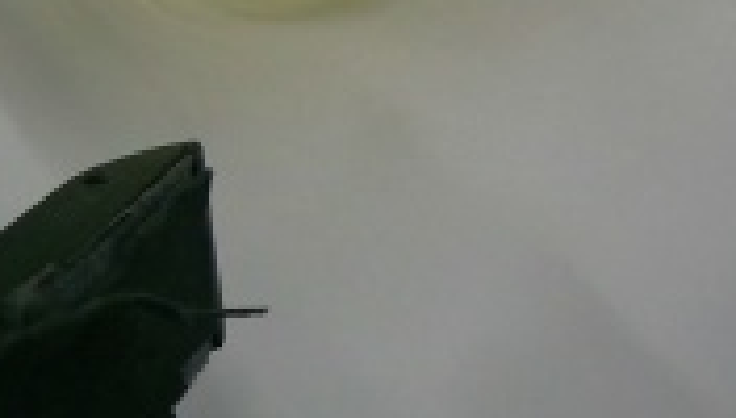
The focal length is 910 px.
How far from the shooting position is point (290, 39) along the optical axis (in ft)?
0.551

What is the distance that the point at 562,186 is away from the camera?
0.141 metres

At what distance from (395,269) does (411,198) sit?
1.2cm

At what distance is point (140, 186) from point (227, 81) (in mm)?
85

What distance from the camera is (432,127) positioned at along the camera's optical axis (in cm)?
15.2

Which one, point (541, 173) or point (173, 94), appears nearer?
point (541, 173)

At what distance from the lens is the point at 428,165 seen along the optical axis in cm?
14.9

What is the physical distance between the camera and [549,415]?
127 mm

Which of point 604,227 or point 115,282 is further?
point 604,227

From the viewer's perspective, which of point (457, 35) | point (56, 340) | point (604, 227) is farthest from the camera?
point (457, 35)

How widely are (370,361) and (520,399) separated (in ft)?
0.075

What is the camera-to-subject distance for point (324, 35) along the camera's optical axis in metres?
0.166

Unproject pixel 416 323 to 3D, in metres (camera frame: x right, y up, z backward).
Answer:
(0.008, -0.017, -0.139)

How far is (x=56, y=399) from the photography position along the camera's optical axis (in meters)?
0.072

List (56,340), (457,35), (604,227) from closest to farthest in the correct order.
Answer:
1. (56,340)
2. (604,227)
3. (457,35)

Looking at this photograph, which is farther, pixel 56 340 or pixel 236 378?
pixel 236 378

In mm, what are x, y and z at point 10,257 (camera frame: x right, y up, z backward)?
(-26, -3, -75)

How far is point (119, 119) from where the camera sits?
17.0 centimetres

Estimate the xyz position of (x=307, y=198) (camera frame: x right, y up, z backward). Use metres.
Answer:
(-0.009, 0.002, -0.153)

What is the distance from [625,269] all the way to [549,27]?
47 mm

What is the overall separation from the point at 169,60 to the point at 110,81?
0.011 metres

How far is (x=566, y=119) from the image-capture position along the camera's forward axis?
0.146 m

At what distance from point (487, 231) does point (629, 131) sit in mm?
28
